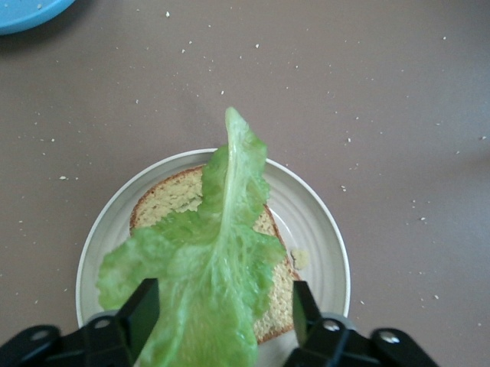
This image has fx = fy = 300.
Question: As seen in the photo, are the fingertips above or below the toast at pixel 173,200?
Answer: Below.

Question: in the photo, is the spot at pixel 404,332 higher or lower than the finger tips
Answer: Lower.

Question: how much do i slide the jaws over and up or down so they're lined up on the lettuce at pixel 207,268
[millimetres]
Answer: 10 mm left; 15 mm up.

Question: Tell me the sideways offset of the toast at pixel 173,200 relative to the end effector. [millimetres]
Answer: 45 mm left.

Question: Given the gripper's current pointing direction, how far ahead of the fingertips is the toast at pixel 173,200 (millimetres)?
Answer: 70 mm.

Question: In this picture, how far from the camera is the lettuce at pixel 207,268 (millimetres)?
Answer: 159 mm.

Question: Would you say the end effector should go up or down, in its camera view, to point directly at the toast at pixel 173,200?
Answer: Up.

